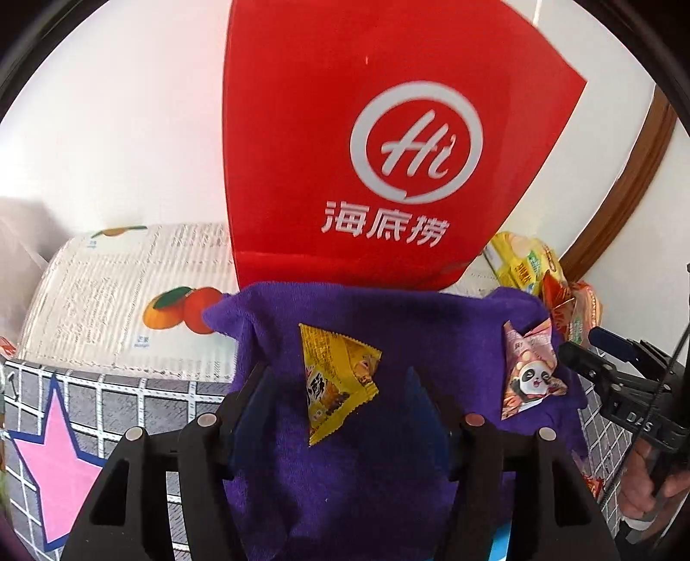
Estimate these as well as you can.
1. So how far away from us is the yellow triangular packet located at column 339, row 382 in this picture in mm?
147
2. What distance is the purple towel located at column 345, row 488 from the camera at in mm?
148
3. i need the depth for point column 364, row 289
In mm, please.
212
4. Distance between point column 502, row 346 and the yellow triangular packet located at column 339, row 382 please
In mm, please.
203
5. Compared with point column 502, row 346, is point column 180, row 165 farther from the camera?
no
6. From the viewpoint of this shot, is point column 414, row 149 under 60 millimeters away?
no
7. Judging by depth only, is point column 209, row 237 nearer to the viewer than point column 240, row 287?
no
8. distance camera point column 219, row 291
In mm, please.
226
